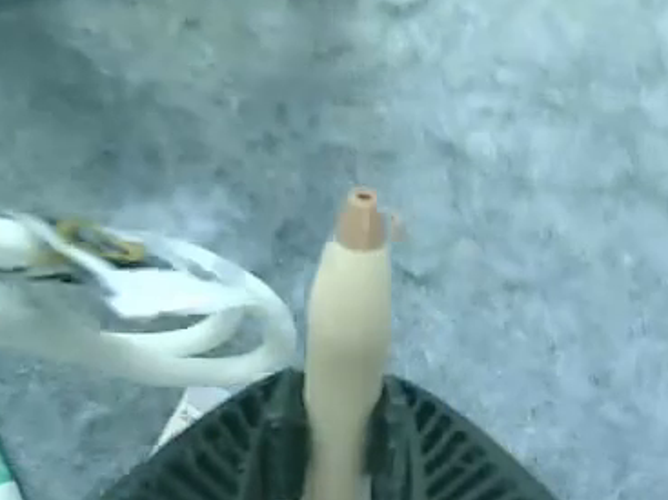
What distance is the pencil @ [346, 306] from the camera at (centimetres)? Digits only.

10.9

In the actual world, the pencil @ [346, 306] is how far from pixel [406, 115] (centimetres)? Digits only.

12.1

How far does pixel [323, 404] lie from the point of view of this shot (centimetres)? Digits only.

11.7

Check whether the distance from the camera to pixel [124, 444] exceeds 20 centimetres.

yes

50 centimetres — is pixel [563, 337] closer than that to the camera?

yes

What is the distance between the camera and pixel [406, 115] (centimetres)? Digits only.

22.1

